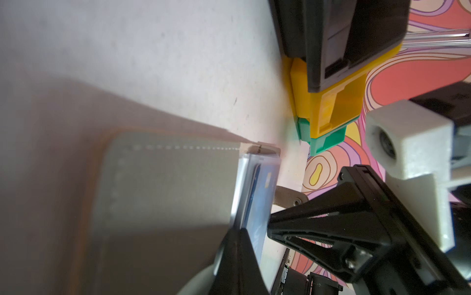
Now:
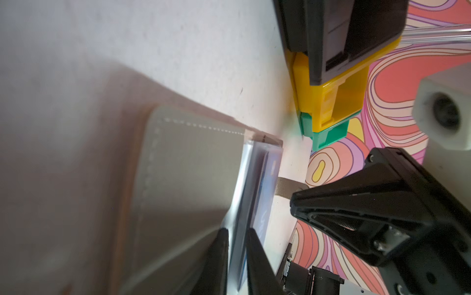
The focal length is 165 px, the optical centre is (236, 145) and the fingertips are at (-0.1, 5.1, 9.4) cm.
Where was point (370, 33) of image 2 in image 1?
[371, 38]
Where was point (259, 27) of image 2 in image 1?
[255, 32]
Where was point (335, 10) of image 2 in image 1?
[336, 15]
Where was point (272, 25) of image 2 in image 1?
[269, 30]
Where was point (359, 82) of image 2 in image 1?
[358, 88]
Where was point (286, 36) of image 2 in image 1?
[284, 41]
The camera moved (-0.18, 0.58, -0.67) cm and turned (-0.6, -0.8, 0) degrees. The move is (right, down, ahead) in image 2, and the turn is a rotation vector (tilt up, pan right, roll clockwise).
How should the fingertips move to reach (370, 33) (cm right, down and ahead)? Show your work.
Match in image 1: (371, 38)
Lens distortion: small
Without the rotation = (371, 38) rotated by (0.6, 0.8, 0) degrees = (376, 34)
Parallax in x = 376 − 370 = 6 px, too small to triangulate
Depth by eye ≈ 12.3 cm
Right of the camera ≈ 10.0 cm
Down from the camera ≈ -7.8 cm
From the fingertips = (right, down, depth) − fingertips = (10.0, -7.8, 12.3) − (-0.1, 5.1, 9.4) = (10.1, -12.9, 2.9) cm
Between the fingers? no
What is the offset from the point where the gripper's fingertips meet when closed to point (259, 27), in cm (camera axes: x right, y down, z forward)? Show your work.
Match in image 1: (255, 32)
Lens distortion: small
Without the rotation = (255, 32) rotated by (0.6, 0.8, 0) degrees = (257, 29)
Parallax in x = 257 − 259 = -2 px, too small to triangulate
Depth by eye ≈ 8.6 cm
Right of the camera ≈ 1.2 cm
Down from the camera ≈ -5.7 cm
From the fingertips = (right, down, depth) − fingertips = (1.2, -5.7, 8.6) − (-0.1, 5.1, 9.4) = (1.3, -10.8, -0.8) cm
Between the fingers? no
